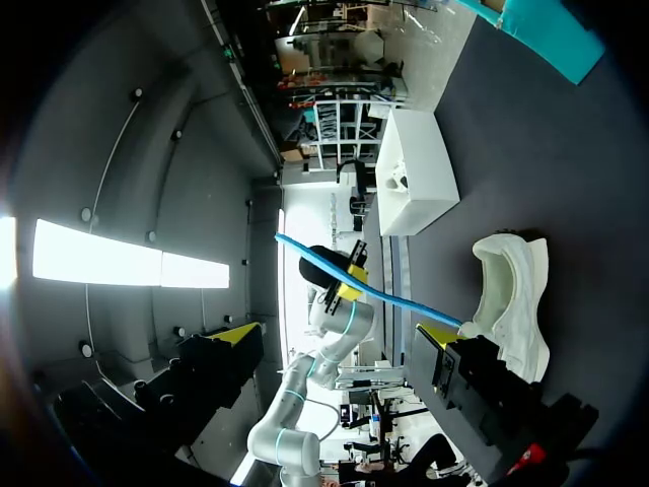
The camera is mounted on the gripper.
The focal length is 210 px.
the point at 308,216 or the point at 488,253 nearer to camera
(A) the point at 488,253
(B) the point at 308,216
A
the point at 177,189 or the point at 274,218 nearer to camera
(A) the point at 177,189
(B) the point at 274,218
A
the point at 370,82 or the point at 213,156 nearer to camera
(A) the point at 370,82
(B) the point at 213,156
A
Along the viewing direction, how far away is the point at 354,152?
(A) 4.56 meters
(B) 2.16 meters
A
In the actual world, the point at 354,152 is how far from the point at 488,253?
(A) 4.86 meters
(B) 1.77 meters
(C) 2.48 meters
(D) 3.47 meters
A
